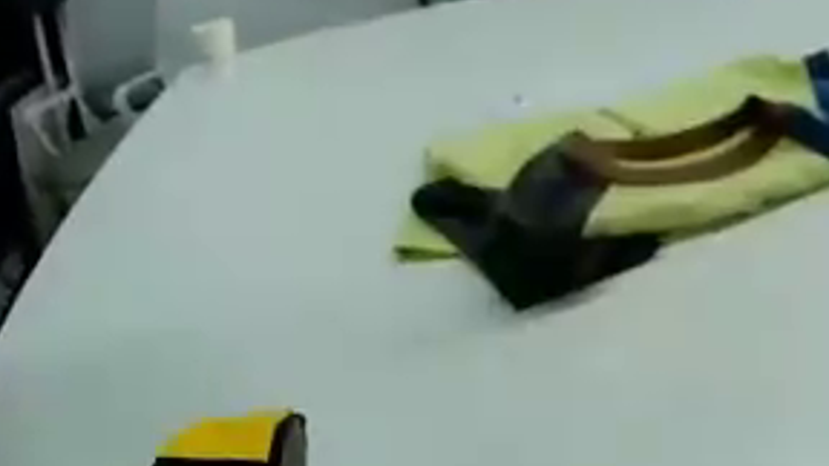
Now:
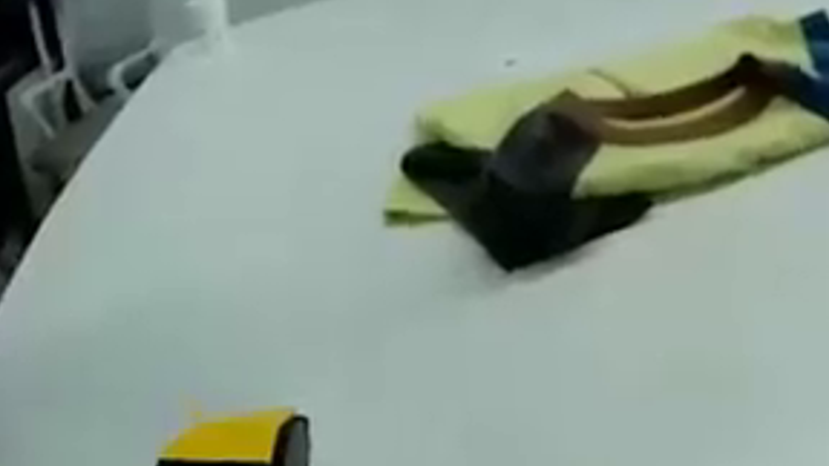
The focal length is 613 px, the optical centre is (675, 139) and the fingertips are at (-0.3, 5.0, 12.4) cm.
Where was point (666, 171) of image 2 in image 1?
[675, 211]
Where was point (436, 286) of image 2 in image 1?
[444, 321]
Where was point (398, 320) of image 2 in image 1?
[408, 355]
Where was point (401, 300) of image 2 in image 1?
[409, 334]
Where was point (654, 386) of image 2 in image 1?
[665, 424]
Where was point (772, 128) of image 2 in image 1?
[779, 169]
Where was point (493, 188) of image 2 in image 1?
[504, 228]
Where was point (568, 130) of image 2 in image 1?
[578, 170]
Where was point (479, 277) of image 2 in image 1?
[488, 314]
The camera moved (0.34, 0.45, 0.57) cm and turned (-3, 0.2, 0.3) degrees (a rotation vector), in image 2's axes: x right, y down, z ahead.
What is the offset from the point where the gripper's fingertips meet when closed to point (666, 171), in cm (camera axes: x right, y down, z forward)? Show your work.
Match in image 1: (675, 211)
Lens distortion: small
With the camera's turn undone = (675, 211) rotated by (3, -0.2, -0.3) degrees = (673, 179)
Disparity in y = 179 - 171 = 8 px, too small to triangulate
Depth ≈ 33.3 cm
Right of the camera = (x - centre x) * depth / focal length = (666 - 675) * 33.3 / 613 = -0.5 cm
Down from the camera = (y - centre y) * depth / focal length = (171 - 139) * 33.3 / 613 = 1.7 cm
Offset = (right, down, depth) - fingertips = (-0.5, 1.7, 33.3) - (-0.3, 5.0, 12.4) = (-0.2, -3.3, 20.9) cm
If I closed now, would that point be between the fingertips? no
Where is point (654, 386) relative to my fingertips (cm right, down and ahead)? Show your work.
Match in image 1: (665, 424)
Lens distortion: significant, but it mostly cancels in the depth
With the camera's turn undone = (665, 424) rotated by (3, -0.2, -0.3) degrees = (664, 386)
Disparity in x = 664 - 654 = 10 px
Pixels from centre = 664 - 675 = -11 px
Depth = (focal length * move right - pixels from centre * move ahead) / disparity = (613 * 0.34 - (-11) * 0.57) / 10 = (208.42 - (-6.27)) / 10 = 214.69 / 10 = 21.5 cm
Right of the camera ≈ -0.8 cm
Down from the camera ≈ 9.2 cm
Offset = (right, down, depth) - fingertips = (-0.8, 9.2, 21.5) - (-0.3, 5.0, 12.4) = (-0.5, 4.2, 9.1) cm
If I closed now, would that point be between the fingertips? no
